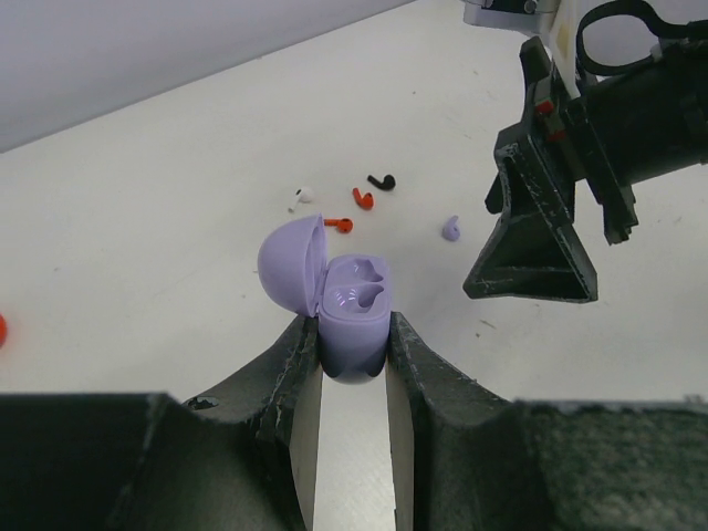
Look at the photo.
### Between point <129, 341> and point <363, 52>, which is nearer the lens?
Point <129, 341>

### Tell me whether point <354, 77> is closer to the camera than point <99, 55>. (Y/N)
N

### Along the viewing direction, how far away is point <446, 134> (cm)? Round it.
~54 cm

